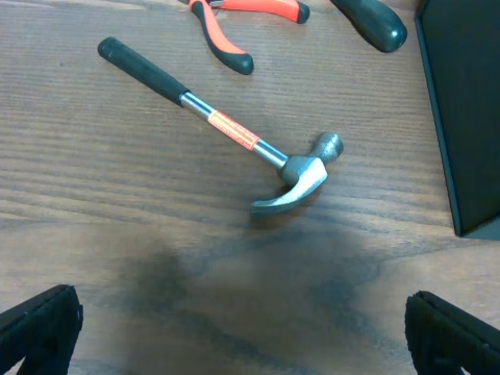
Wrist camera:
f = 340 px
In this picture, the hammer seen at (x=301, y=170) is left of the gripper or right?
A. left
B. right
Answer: B
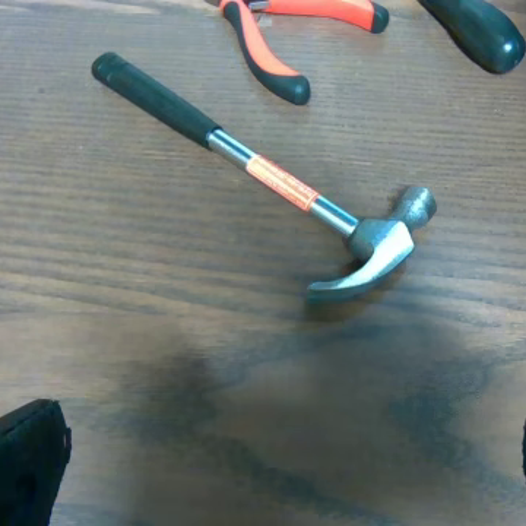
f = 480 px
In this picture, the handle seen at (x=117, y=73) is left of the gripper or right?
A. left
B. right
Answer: A
